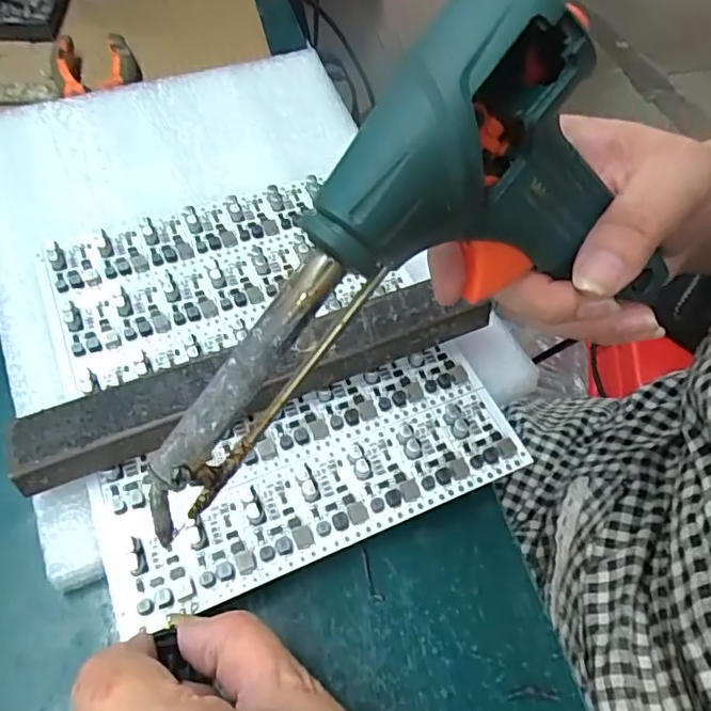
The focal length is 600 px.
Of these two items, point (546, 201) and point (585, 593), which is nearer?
point (546, 201)

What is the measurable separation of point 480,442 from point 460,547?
45 millimetres

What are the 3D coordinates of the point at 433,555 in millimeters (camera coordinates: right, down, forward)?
(33, 83, 251)

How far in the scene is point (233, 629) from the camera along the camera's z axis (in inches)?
7.65

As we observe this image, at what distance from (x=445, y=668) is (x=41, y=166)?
0.326m

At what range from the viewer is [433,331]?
27.0 centimetres

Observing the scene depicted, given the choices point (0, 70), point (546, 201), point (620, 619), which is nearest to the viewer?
point (546, 201)

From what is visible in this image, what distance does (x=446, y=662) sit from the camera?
0.749 ft

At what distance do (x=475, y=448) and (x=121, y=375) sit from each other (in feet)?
0.530

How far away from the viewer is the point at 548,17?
0.151m

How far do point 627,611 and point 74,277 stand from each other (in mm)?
307

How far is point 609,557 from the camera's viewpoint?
1.008ft

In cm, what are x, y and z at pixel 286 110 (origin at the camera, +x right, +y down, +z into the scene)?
(-4.3, -15.2, 37.5)

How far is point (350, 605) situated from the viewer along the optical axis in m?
0.239

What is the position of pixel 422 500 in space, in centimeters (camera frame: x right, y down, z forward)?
(2.7, 5.9, 24.7)

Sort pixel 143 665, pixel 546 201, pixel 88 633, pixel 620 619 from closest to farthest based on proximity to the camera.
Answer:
pixel 143 665
pixel 546 201
pixel 88 633
pixel 620 619

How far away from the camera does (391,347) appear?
0.869 feet

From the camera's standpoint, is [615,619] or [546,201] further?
[615,619]

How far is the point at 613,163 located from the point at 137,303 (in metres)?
0.217

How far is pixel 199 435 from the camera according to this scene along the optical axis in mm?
176

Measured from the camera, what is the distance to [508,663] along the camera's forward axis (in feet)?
0.751

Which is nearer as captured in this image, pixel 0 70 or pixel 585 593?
pixel 585 593

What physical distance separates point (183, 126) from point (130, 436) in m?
0.210
